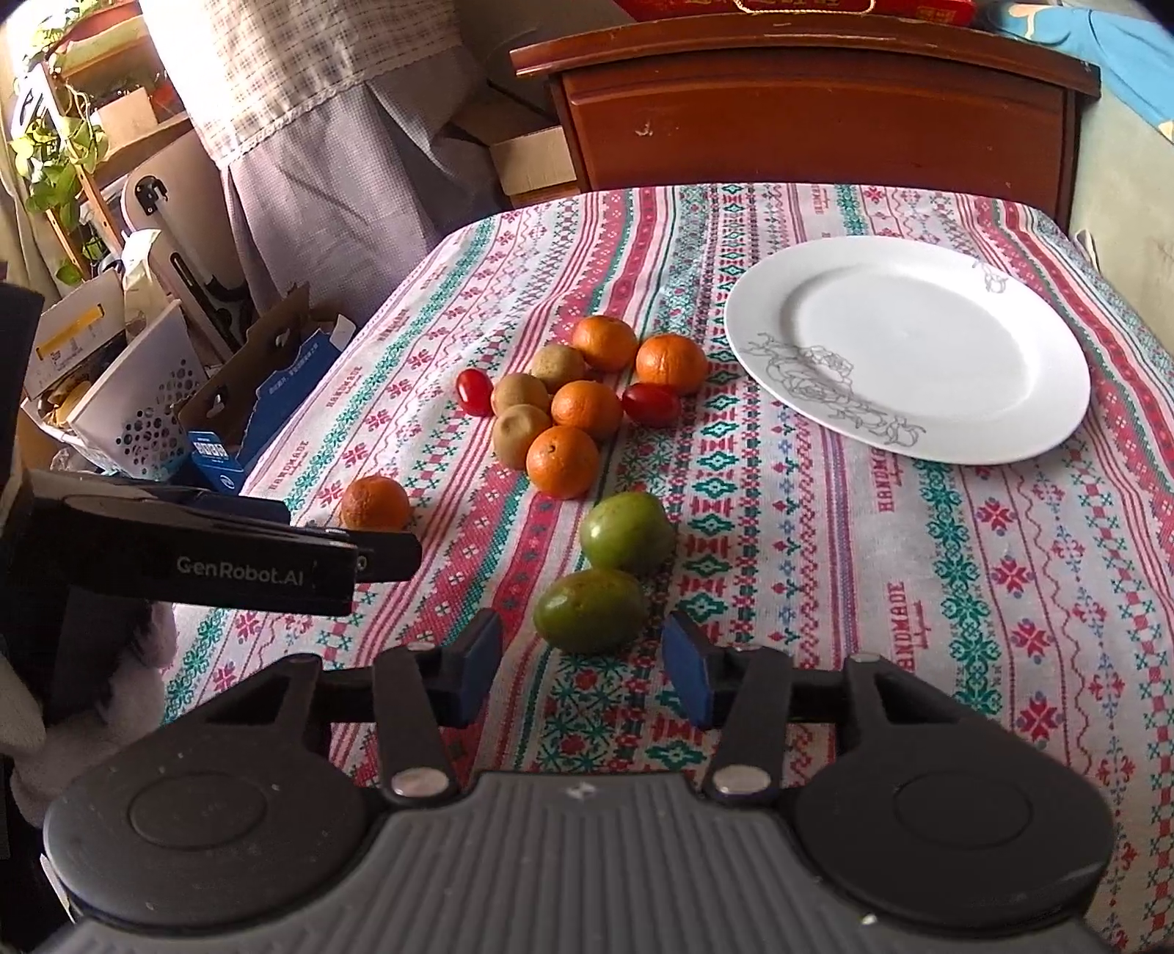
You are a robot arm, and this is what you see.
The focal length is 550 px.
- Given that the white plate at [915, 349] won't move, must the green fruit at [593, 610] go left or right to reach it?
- Right.
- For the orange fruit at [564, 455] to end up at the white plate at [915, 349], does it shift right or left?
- Right.
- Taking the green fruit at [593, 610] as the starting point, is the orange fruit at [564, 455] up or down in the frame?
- Up.
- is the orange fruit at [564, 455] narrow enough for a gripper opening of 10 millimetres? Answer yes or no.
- No.
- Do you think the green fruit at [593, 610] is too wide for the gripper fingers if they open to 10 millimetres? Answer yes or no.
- Yes.
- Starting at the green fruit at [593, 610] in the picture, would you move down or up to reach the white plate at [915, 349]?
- Up.
